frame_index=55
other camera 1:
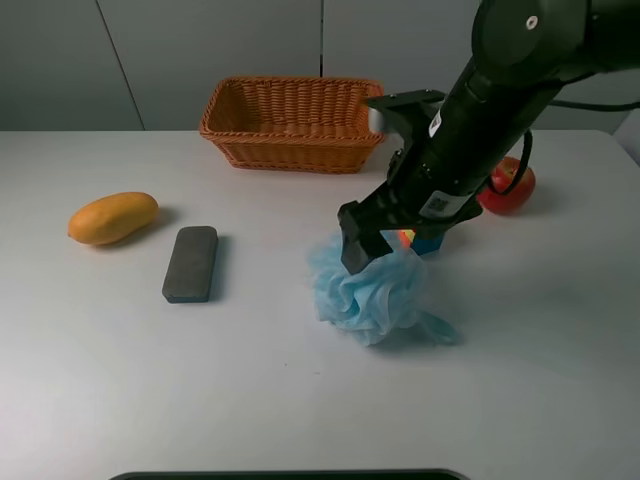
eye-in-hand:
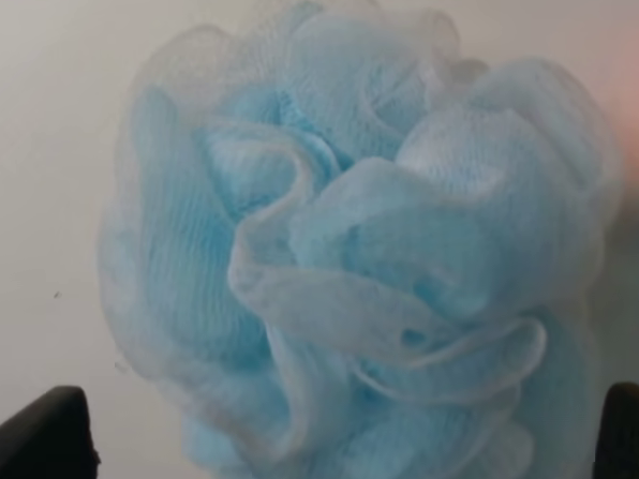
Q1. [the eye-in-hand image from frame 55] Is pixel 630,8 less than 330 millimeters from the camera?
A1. Yes.

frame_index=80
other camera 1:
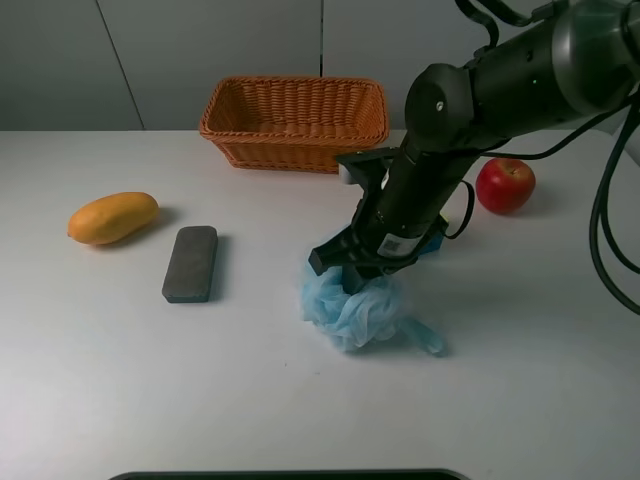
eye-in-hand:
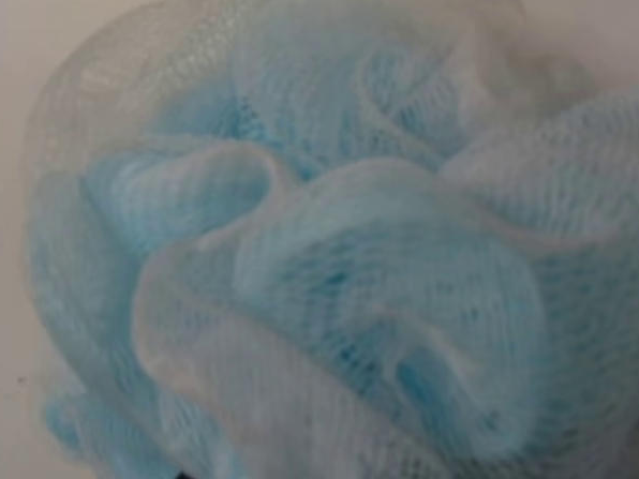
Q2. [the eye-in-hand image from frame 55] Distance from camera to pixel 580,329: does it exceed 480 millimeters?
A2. No.

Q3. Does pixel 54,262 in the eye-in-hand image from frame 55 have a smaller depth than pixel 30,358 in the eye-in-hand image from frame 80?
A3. No.

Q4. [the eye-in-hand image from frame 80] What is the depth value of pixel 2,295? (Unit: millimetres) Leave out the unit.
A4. 195

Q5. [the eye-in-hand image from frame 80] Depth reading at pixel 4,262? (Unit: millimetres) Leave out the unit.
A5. 191

